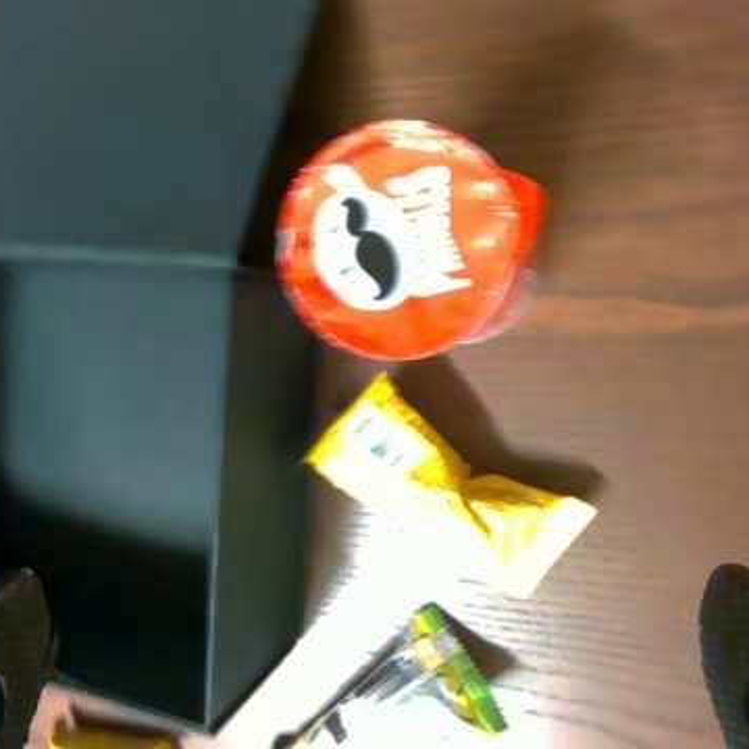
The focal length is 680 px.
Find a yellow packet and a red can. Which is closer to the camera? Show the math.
Yellow packet: at (381, 456), depth ≈ 27.9 cm
Red can: at (408, 221), depth ≈ 19.9 cm
Comparison: 19.9 < 27.9
Answer: red can
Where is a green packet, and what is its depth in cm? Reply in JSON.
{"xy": [423, 677], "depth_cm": 29.3}
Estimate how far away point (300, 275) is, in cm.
21.1
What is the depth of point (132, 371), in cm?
34.9
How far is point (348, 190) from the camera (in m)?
0.204
